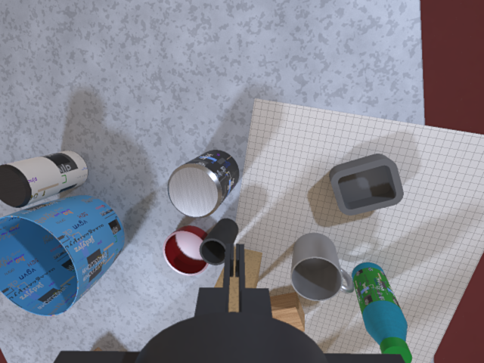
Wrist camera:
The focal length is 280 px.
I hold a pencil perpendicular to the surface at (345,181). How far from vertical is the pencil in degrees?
0 degrees

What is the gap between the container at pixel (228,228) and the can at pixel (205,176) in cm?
4.3 cm

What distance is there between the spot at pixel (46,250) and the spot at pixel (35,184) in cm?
19.5 cm

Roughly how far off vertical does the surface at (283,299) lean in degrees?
0 degrees

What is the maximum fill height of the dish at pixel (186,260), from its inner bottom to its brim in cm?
2.3 cm

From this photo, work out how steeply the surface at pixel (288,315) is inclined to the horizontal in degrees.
0 degrees

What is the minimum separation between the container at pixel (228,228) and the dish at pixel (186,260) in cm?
1.3 cm

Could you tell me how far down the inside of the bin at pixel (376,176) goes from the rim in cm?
2.9 cm

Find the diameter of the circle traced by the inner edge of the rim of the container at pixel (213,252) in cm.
3.8 cm

